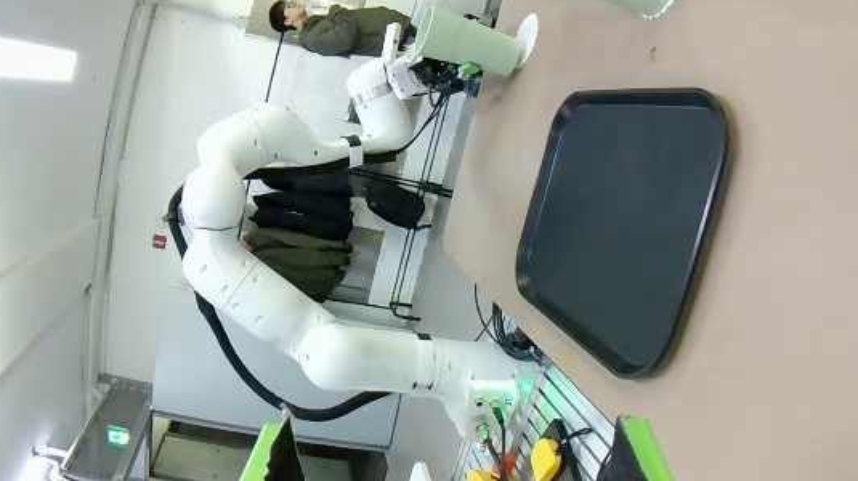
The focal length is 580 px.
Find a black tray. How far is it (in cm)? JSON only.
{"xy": [635, 159], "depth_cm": 55.3}
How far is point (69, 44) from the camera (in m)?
2.719
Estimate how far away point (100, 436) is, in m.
4.107
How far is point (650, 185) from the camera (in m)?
0.524
